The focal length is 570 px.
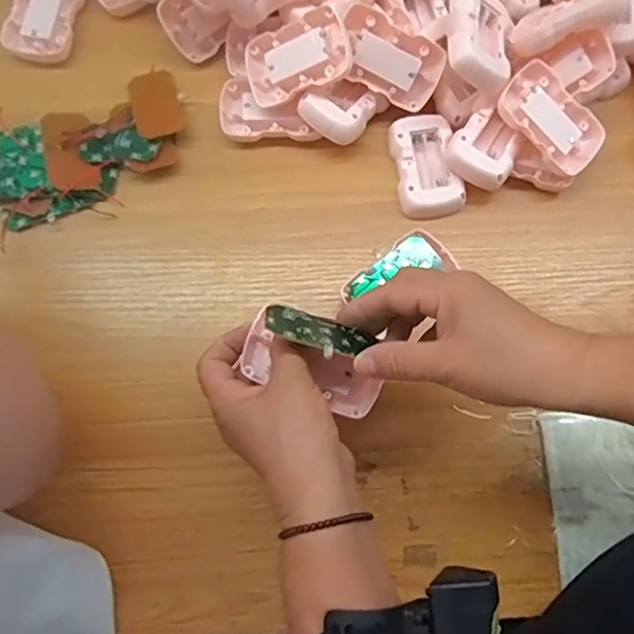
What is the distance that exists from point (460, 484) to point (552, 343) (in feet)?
0.603

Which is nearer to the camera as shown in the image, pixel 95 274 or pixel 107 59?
pixel 95 274

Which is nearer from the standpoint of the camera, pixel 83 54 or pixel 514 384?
pixel 514 384

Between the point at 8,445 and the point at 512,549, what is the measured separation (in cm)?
33.8

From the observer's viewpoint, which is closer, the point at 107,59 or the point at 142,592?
the point at 142,592

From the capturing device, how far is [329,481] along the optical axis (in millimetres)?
309

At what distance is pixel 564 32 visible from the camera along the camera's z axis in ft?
1.452

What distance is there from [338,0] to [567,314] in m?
0.327

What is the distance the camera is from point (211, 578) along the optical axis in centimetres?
43.0

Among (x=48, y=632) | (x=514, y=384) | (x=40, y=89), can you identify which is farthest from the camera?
(x=40, y=89)

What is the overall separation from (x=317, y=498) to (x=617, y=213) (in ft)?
1.206

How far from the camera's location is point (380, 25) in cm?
46.3

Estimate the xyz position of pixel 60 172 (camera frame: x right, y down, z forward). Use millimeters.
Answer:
(-209, -119, 488)

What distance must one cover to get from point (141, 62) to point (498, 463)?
46.6 centimetres

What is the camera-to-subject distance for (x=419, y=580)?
0.415 m

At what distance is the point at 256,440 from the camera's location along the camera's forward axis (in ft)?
1.063

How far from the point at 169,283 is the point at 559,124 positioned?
0.347 meters

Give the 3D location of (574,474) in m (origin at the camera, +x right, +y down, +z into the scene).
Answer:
(0.196, 0.119, 0.423)

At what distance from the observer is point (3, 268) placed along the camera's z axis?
0.490 metres

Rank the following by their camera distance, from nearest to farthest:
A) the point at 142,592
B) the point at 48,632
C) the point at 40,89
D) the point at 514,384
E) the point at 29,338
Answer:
the point at 514,384, the point at 48,632, the point at 142,592, the point at 29,338, the point at 40,89

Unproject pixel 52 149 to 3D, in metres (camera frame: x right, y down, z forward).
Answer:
(-0.218, -0.139, 0.494)

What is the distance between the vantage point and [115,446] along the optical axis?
45.4 cm

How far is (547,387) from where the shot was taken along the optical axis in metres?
0.282
